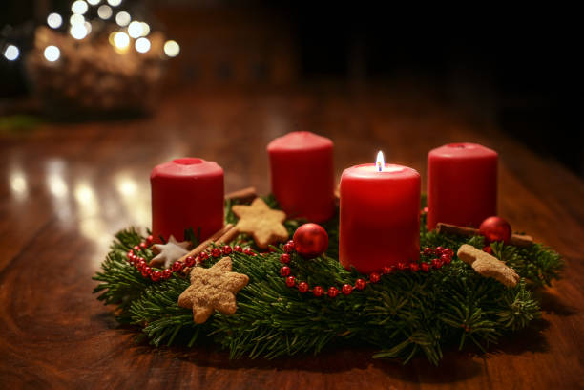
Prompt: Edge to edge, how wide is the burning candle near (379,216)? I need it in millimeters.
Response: Just about 65 mm.

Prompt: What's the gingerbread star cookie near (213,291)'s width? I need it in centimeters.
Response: Somewhere near 4.9 cm.

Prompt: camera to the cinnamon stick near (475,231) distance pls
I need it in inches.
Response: 33.5 in.

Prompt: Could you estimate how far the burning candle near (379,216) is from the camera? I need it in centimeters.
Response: Estimated at 77.0 cm.

